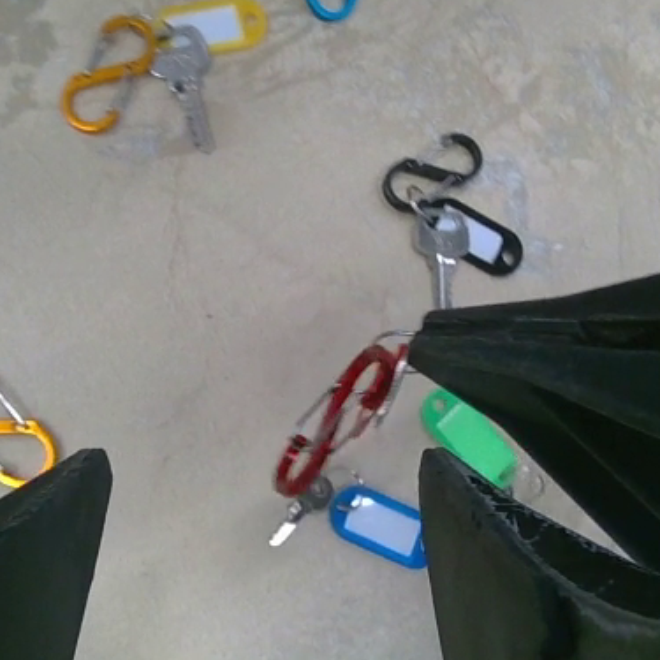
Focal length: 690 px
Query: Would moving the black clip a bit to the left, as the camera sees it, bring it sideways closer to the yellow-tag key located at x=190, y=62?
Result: yes
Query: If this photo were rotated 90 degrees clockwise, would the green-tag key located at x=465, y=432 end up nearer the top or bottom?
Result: bottom
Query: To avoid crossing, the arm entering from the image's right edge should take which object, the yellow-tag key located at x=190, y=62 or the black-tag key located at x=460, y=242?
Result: the black-tag key
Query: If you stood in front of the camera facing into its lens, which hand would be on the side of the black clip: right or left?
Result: left
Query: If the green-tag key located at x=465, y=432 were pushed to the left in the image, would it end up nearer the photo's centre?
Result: yes
